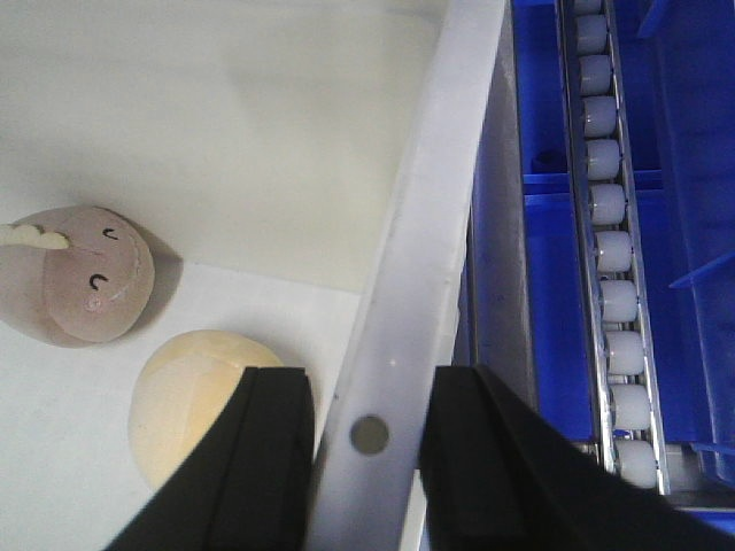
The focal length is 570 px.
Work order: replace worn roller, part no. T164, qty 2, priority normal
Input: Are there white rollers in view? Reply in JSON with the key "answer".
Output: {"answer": "yes"}
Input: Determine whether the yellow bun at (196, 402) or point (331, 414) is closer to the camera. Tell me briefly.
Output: Of the yellow bun at (196, 402) and point (331, 414), the shallower in depth is point (331, 414).
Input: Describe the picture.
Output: Black gripper fingers are at the edge of a white bin holding a pinkish plush-like item with a sleepy face and a round pale yellow item, with a row of white rollers and blue bins to the right.
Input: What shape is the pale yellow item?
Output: It is rounded, like a ball or a bun.
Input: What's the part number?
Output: T164
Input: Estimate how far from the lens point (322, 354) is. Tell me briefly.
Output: Along the camera's viewing axis, point (322, 354) is 34.9 centimeters out.
